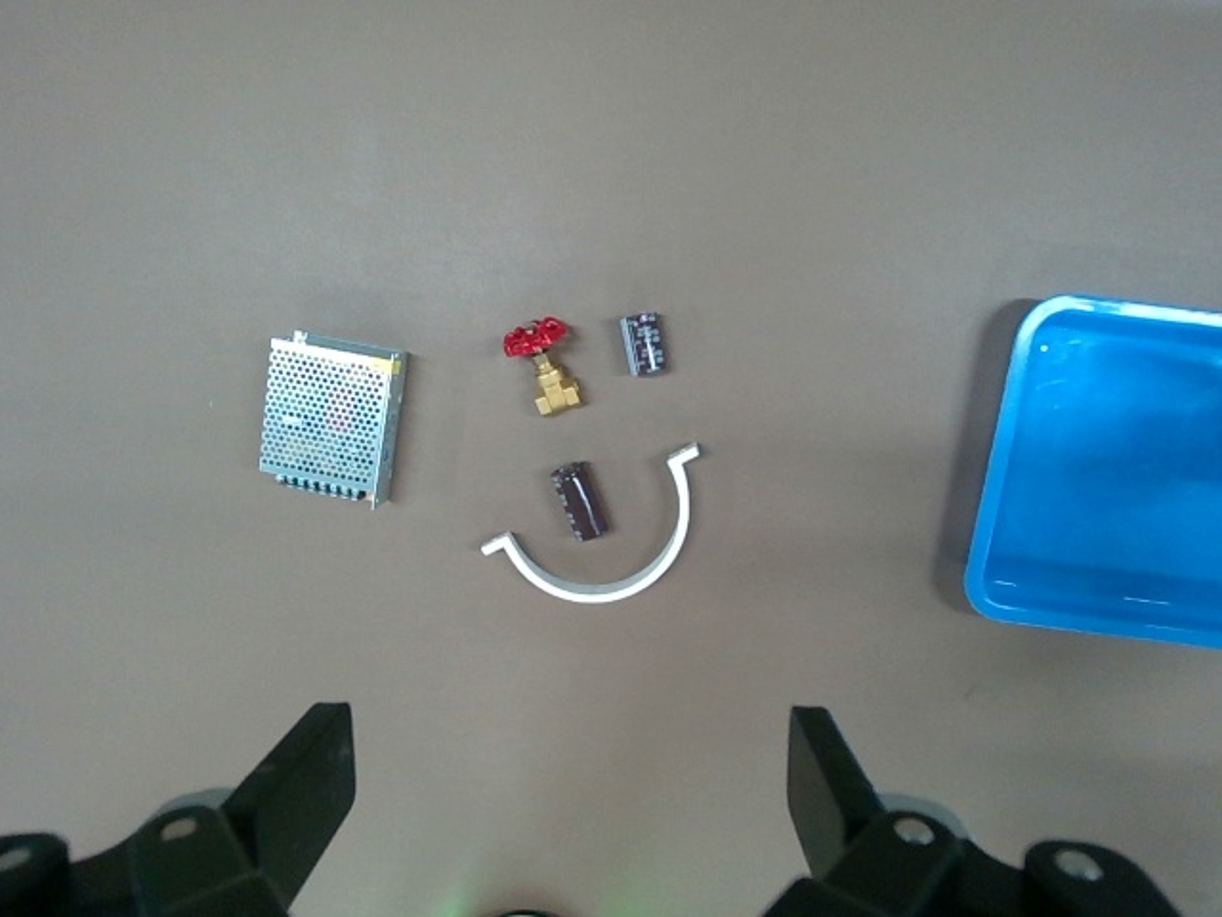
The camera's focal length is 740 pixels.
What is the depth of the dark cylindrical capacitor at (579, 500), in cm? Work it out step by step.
True size ~ 6.4 cm
Edge pixels: (568, 465), (592, 538)
Size in the image = sqrt((592 - 568)**2 + (538 - 465)**2) = 77 px
Depth = focal length * true size / size in the image = 740 * 6.4 / 77 = 61.5 cm
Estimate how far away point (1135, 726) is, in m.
0.650
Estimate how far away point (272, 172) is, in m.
0.598
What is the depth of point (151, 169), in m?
0.601
